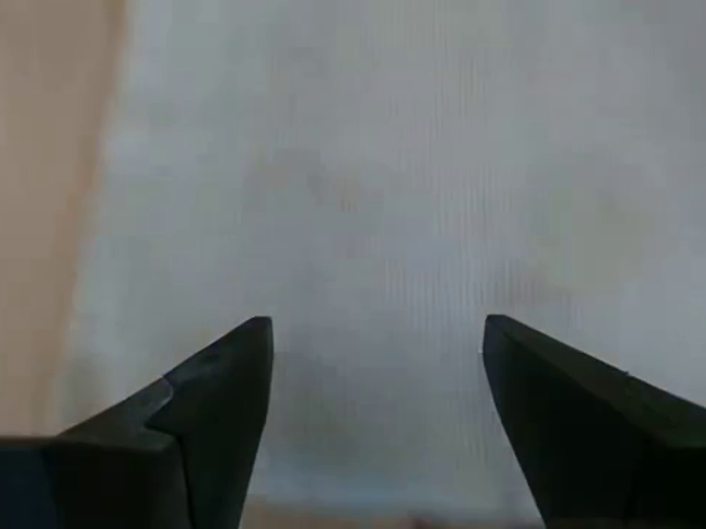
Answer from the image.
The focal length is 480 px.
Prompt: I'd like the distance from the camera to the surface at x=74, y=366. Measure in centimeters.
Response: ~11.6 centimeters.

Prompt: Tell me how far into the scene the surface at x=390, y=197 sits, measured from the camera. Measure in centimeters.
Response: ~13.0 centimeters.

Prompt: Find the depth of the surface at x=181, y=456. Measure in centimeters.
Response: ~5.7 centimeters.

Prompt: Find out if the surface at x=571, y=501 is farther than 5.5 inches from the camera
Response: No.

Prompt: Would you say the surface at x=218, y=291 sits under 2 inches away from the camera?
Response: No.

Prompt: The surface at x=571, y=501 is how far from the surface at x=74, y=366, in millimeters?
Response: ~112 millimeters.

